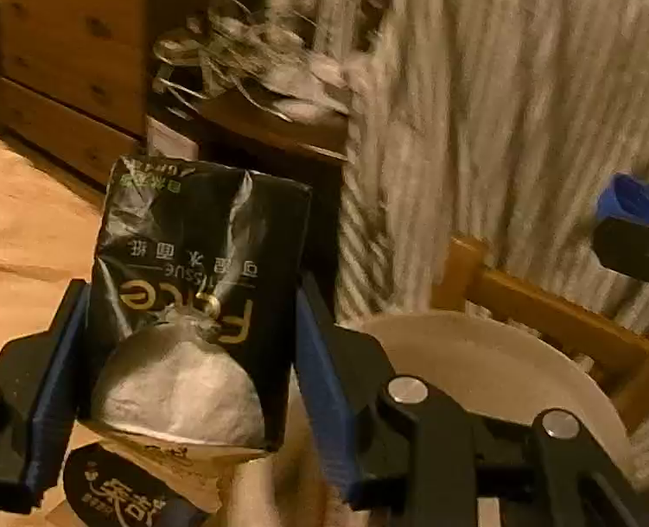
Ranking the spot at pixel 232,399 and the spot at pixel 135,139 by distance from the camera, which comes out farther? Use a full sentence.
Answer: Measured from the camera, the farther of the spot at pixel 232,399 and the spot at pixel 135,139 is the spot at pixel 135,139.
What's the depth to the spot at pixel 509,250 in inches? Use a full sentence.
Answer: The estimated depth of the spot at pixel 509,250 from the camera is 31.2 inches.
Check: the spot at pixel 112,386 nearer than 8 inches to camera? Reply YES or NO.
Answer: YES.
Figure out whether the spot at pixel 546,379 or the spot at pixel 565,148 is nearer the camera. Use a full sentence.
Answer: From the camera's viewpoint, the closer of the spot at pixel 565,148 and the spot at pixel 546,379 is the spot at pixel 546,379.
